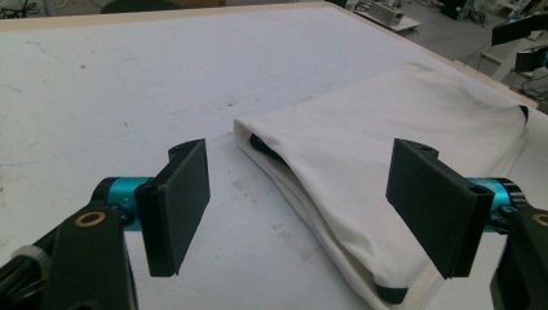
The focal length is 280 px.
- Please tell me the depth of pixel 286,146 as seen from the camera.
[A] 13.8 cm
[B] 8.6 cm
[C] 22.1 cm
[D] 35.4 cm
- [C] 22.1 cm
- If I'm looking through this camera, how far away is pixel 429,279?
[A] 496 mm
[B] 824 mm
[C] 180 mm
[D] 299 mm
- [C] 180 mm
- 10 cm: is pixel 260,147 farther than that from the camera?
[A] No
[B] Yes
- [B] Yes
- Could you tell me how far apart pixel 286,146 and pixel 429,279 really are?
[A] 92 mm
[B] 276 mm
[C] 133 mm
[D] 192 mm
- [C] 133 mm
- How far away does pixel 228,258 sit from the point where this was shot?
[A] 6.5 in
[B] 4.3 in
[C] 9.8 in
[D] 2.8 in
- [A] 6.5 in
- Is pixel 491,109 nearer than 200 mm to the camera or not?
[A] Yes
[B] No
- [B] No
